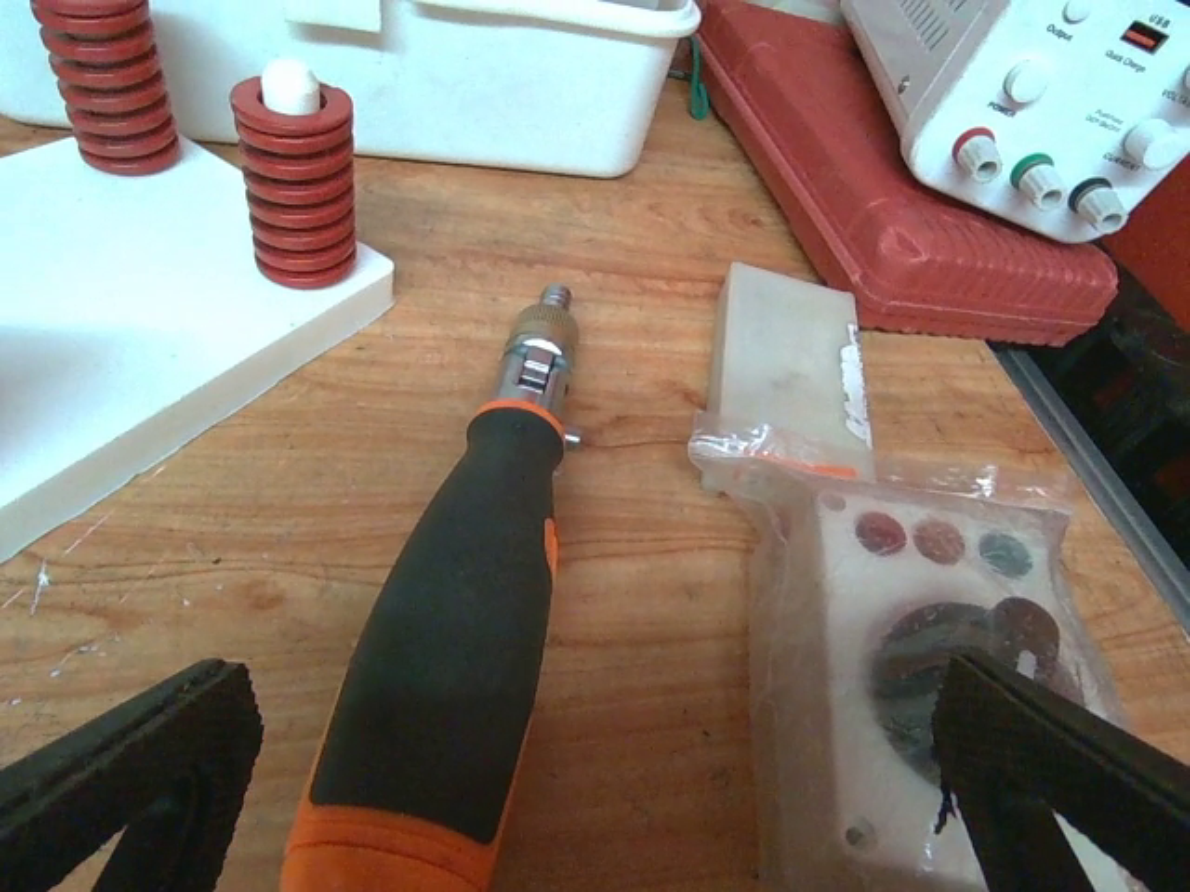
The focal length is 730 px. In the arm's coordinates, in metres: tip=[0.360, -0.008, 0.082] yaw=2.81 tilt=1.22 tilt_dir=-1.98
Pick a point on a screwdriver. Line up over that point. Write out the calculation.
Screwdriver: at (402, 807)
Where the gripper would land: (525, 832)
Offset right in the image ≈ -0.024 m
Offset up in the image ≈ -0.007 m (measured parallel to the ground, though from here the point appears above the landing spot)
Image right, in the arm's axes = (cos(yaw), sin(yaw)) = (cos(2.81), sin(2.81)) = (-0.946, 0.326)
Image up, in the arm's axes = (-sin(yaw), cos(yaw)) = (-0.326, -0.946)
Move = offset right × image right + offset up × image up = -0.024 × (-0.946, 0.326) + (-0.007) × (-0.326, -0.946) = (0.025, -0.001) m
Goal = tip + move = (0.360, -0.008) + (0.025, -0.001) = (0.385, -0.009) m
Length of the move = √(0.025² + (-0.001)²) = 0.025 m
Already lined up (within 0.02 m)? 0.025 ≥ 0.02, so no
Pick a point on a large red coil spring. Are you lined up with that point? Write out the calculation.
Large red coil spring: at (101, 41)
Where the gripper would land: (525, 832)
Offset right in the image ≈ -0.143 m
Offset up in the image ≈ 0.180 m
Image right, in the arm's axes = (cos(yaw), sin(yaw)) = (cos(2.81), sin(2.81)) = (-0.946, 0.326)
Image up, in the arm's axes = (-sin(yaw), cos(yaw)) = (-0.326, -0.946)
Move = offset right × image right + offset up × image up = -0.143 × (-0.946, 0.326) + 0.180 × (-0.326, -0.946) = (0.077, -0.217) m
Goal = tip + move = (0.360, -0.008) + (0.077, -0.217) = (0.437, -0.225) m
Length of the move = √(0.077² + (-0.217)²) = 0.230 m
Lined up (within 0.02 m)? 0.230 ≥ 0.02, so no
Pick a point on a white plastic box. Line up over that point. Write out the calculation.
White plastic box: at (523, 84)
Where the gripper would land: (525, 832)
Offset right in the image ≈ -0.025 m
Offset up in the image ≈ 0.245 m
Image right, in the arm's axes = (cos(yaw), sin(yaw)) = (cos(2.81), sin(2.81)) = (-0.946, 0.326)
Image up, in the arm's axes = (-sin(yaw), cos(yaw)) = (-0.326, -0.946)
Move = offset right × image right + offset up × image up = -0.025 × (-0.946, 0.326) + 0.245 × (-0.326, -0.946) = (-0.056, -0.240) m
Goal = tip + move = (0.360, -0.008) + (-0.056, -0.240) = (0.304, -0.248) m
Length of the move = √((-0.056)² + (-0.240)²) = 0.246 m
Already lined up (within 0.02 m)? 0.246 ≥ 0.02, so no
